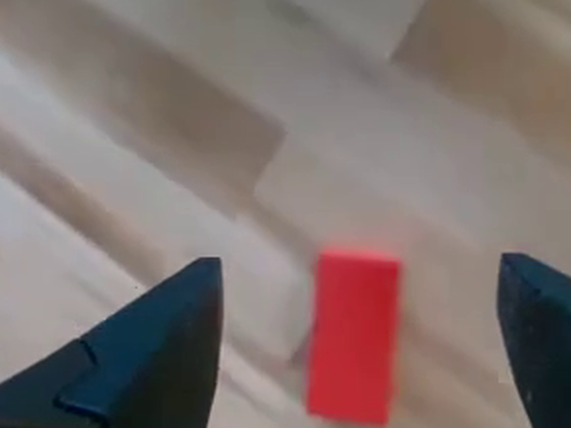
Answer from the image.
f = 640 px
Input: i need the depth for the red block
Round it.
Output: 23 cm
Input: the red block, width
Round it.
Output: 3 cm
Input: How big is the red block along its longest side? Round it.
Output: 6 cm
